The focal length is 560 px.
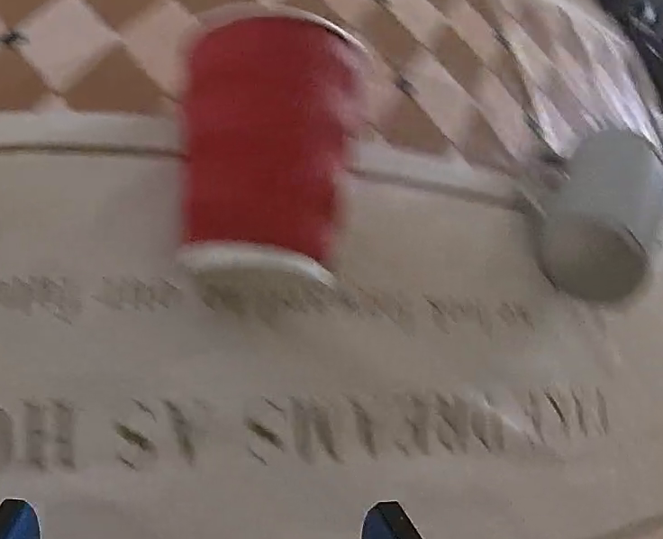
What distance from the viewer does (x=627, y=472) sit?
34.9 centimetres

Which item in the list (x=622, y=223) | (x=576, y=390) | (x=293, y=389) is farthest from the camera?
(x=576, y=390)

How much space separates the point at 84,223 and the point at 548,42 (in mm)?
449

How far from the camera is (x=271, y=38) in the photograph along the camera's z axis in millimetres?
218

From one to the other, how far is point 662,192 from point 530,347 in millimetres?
150

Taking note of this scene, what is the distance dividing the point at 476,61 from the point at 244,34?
250mm

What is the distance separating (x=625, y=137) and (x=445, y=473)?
25.4 cm

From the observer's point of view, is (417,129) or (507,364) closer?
(507,364)

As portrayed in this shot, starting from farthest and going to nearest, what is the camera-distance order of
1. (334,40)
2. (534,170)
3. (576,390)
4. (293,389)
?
(534,170), (576,390), (293,389), (334,40)

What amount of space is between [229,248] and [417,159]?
6.82 inches

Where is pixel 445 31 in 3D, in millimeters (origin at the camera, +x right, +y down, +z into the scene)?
(96, -186, 404)

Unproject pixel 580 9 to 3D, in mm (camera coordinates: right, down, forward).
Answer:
(1211, -1224, 2206)

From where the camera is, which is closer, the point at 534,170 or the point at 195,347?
the point at 195,347

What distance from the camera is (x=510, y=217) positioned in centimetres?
36.1

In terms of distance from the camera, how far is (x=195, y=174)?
0.221 metres

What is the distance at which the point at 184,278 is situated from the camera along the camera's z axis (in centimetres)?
25.1

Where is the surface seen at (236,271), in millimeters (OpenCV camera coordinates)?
(-38, 1, 220)

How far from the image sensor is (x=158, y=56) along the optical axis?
288 millimetres

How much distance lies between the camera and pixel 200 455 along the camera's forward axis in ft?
0.749

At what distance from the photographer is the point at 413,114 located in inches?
13.86

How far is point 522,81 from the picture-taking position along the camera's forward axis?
428 millimetres

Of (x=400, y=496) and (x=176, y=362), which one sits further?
(x=400, y=496)

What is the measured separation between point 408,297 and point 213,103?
147 millimetres
